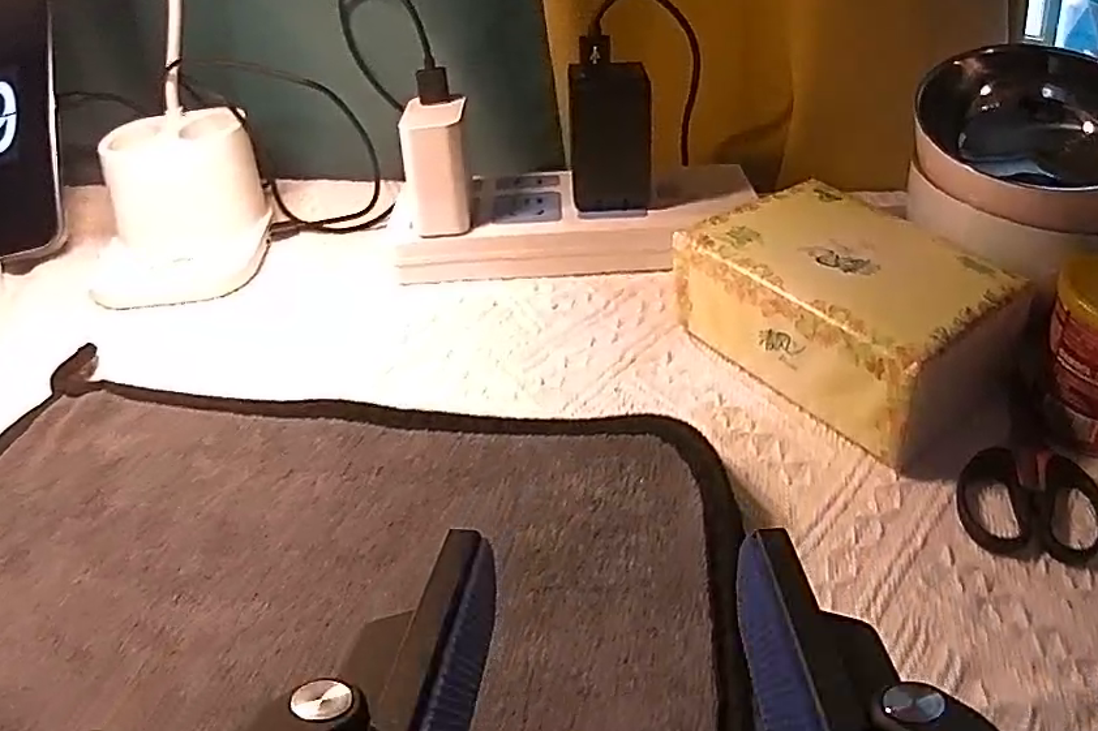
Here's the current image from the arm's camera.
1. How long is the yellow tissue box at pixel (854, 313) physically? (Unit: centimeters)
In real life, the yellow tissue box at pixel (854, 313) is about 13.9 cm long.
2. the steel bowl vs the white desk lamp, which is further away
Between the steel bowl and the white desk lamp, the more distant from the lens is the white desk lamp.
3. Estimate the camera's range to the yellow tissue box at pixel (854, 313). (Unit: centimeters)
From the viewpoint of this photo, the yellow tissue box at pixel (854, 313) is 27.5 cm away.
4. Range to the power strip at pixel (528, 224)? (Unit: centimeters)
The z-distance from the camera to the power strip at pixel (528, 224) is 38.6 cm.
